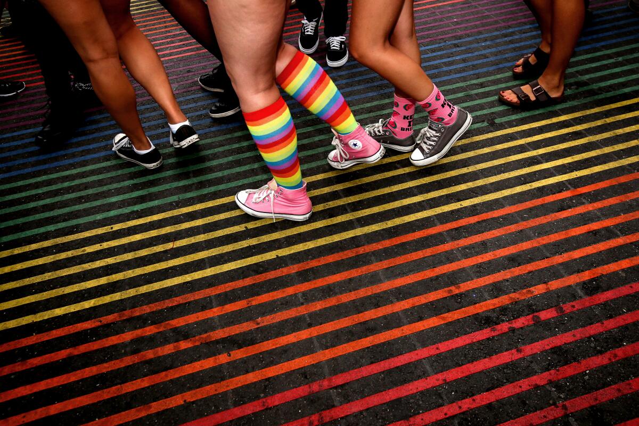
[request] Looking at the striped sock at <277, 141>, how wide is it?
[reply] Looks like 0.12 m.
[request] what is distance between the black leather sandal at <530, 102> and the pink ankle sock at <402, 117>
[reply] Straight line: 0.57 m.
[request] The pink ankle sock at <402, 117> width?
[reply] Close to 0.08 m.
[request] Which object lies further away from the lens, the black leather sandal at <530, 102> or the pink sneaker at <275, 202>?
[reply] The black leather sandal, by depth.
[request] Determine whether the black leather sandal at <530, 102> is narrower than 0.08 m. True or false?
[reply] False.
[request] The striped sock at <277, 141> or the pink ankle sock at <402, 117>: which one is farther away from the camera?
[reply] The pink ankle sock is more distant.
